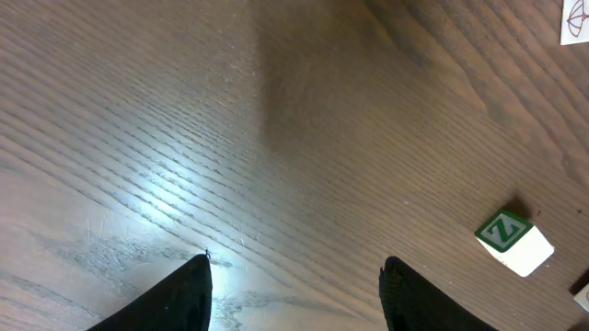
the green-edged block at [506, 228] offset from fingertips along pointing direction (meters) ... 0.104
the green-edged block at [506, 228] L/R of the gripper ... right
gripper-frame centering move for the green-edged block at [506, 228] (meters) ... 0.154 right / 0.064 down
